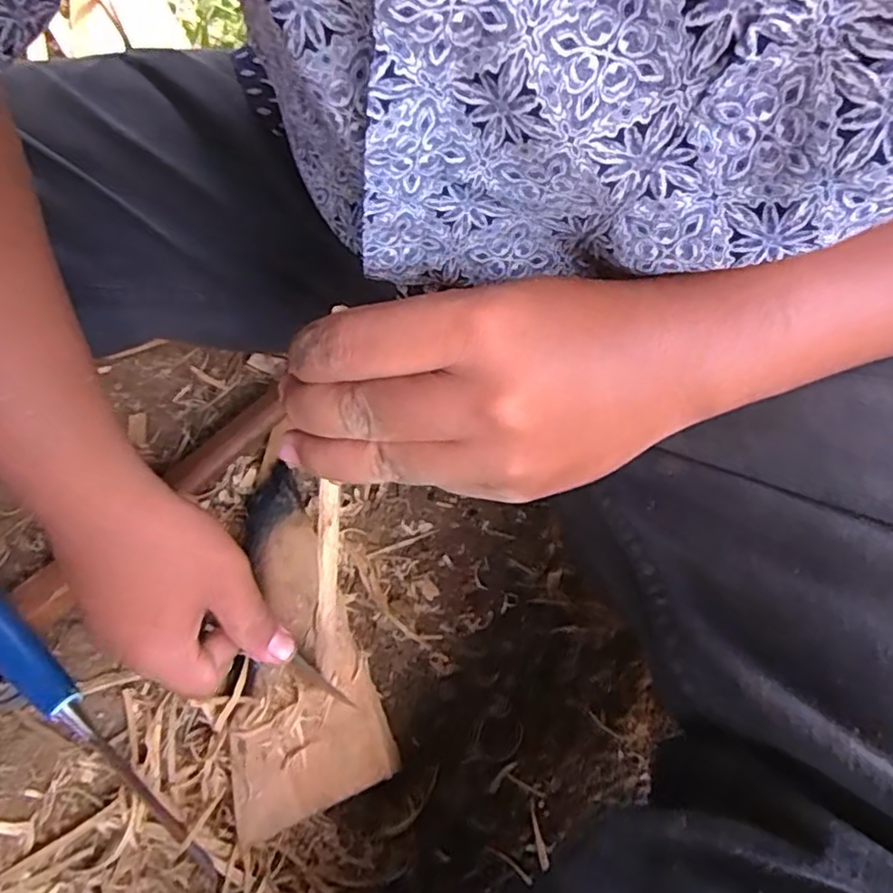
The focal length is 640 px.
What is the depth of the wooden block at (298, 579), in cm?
39.6
